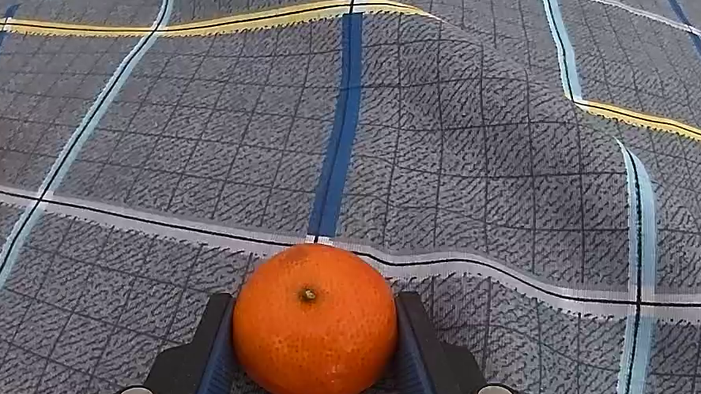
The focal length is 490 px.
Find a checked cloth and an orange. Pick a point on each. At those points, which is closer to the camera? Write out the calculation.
Checked cloth: at (468, 88), depth ≈ 16.1 cm
Orange: at (315, 322), depth ≈ 9.9 cm
Compare the depths: 9.9 < 16.1
Closer to the camera: orange
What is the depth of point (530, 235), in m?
0.136
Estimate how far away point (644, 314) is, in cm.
10.9
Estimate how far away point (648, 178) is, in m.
0.124
